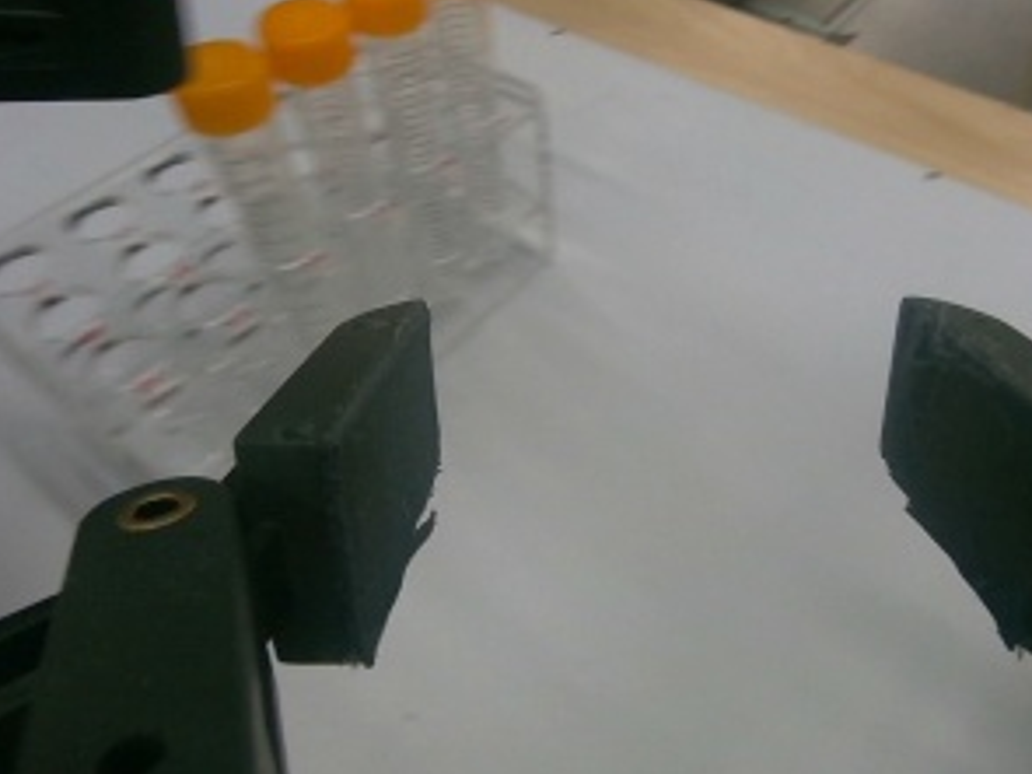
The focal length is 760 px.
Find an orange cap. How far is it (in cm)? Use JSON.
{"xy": [225, 92], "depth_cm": 15.6}
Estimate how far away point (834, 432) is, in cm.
24.5
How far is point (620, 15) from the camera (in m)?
0.438
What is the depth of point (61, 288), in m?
0.191
